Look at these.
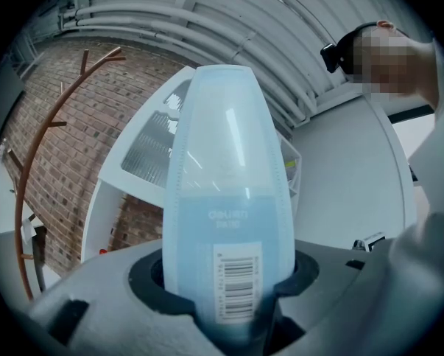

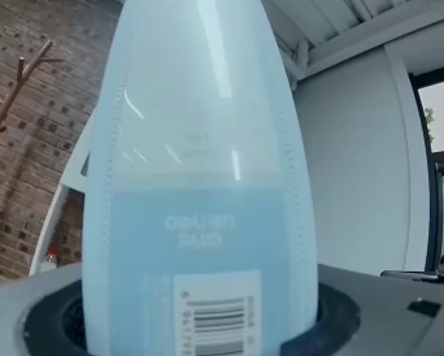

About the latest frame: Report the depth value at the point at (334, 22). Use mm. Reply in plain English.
The distance between the lens and the point at (334, 22) is 1205 mm.
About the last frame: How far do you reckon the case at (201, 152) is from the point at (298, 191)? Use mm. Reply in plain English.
distance from the case at (201, 152) to the point at (298, 191) is roughly 40 mm
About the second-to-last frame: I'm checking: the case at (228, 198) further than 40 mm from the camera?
yes
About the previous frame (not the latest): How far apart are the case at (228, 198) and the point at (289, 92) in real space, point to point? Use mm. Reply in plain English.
The point at (289, 92) lies at a distance from the case at (228, 198) of about 1495 mm.
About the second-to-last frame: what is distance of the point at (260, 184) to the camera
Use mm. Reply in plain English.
In camera coordinates, the point at (260, 184) has a depth of 69 mm.
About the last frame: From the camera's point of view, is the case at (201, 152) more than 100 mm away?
no
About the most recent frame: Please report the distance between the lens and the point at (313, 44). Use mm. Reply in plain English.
The depth of the point at (313, 44) is 1467 mm.
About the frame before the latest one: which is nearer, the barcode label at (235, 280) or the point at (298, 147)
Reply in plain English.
In the depth comparison of the barcode label at (235, 280) and the point at (298, 147), the closer one is the barcode label at (235, 280).
